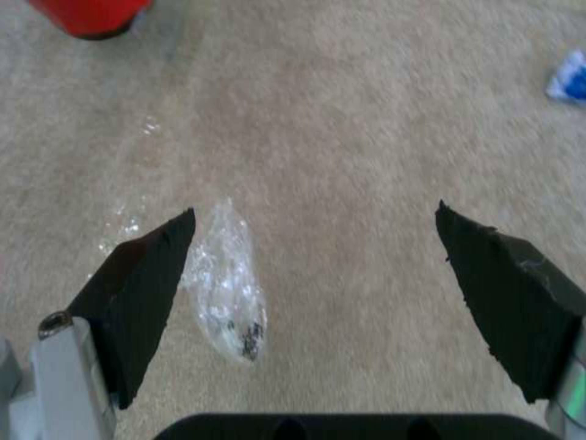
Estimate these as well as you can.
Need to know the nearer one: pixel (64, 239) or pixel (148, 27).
Pixel (64, 239)

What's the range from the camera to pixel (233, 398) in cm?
About 29.3 cm

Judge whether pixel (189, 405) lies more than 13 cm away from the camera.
Yes

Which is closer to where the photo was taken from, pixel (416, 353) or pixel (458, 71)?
Pixel (416, 353)

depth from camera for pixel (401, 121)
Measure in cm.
About 38.0 cm

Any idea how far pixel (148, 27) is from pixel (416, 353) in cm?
About 47.6 cm

